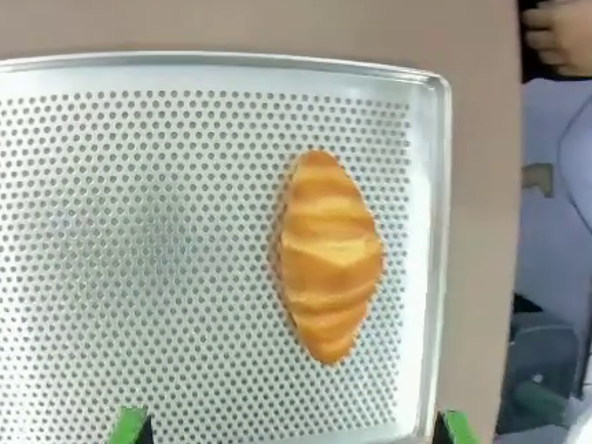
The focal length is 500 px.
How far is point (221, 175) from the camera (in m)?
0.33
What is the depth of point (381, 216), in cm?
36.3
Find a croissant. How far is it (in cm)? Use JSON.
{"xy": [330, 253], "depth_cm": 30.7}
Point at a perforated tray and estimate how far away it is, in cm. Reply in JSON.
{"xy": [57, 215], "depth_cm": 30.3}
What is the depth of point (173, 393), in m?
0.35
